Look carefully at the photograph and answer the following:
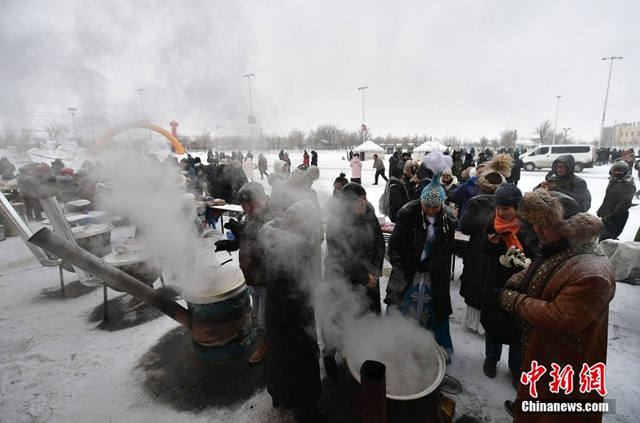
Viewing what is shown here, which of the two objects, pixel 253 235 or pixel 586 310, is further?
pixel 253 235

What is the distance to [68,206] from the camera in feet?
22.4

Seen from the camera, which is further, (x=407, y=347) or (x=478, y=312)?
(x=478, y=312)

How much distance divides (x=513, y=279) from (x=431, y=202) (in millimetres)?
886

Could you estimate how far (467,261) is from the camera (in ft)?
9.61

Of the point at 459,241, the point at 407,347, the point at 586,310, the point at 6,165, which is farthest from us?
the point at 6,165

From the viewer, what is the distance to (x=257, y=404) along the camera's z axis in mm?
2590

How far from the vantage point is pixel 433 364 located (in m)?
2.22

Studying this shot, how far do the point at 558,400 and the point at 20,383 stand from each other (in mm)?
4718

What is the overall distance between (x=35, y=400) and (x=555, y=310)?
437 cm

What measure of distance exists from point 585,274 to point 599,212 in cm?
499

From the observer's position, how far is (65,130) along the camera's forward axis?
3967 mm

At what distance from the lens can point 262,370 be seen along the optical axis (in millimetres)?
2994

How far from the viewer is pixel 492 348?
9.02ft

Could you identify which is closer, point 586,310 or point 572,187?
point 586,310

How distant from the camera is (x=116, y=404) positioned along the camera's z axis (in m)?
2.65

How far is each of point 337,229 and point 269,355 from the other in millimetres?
1340

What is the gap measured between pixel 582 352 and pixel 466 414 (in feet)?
4.26

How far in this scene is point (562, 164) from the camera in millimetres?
4203

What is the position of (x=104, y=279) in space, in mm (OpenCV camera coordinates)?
(-1941, 613, 2551)

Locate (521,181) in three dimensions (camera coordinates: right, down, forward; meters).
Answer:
(10.43, -1.53, 14.62)

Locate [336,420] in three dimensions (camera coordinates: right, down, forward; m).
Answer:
(0.14, 1.75, 2.37)

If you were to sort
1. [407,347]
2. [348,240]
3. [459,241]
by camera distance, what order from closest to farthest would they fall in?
[407,347], [348,240], [459,241]
